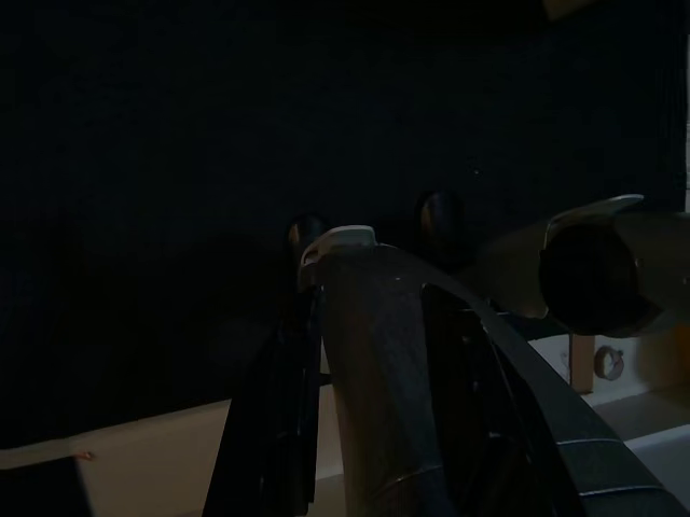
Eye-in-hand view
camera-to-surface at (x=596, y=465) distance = 11.5 cm
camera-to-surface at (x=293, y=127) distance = 57.5 cm
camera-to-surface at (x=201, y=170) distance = 56.1 cm
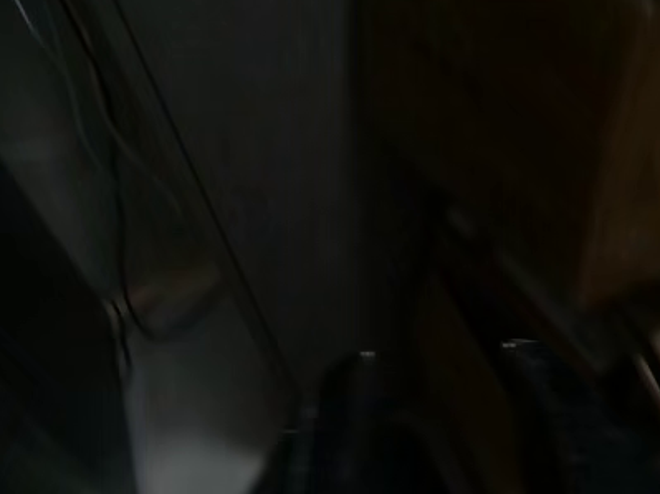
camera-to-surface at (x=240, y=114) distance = 49.0 cm
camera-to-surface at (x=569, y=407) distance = 8.2 cm
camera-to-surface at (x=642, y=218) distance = 33.7 cm
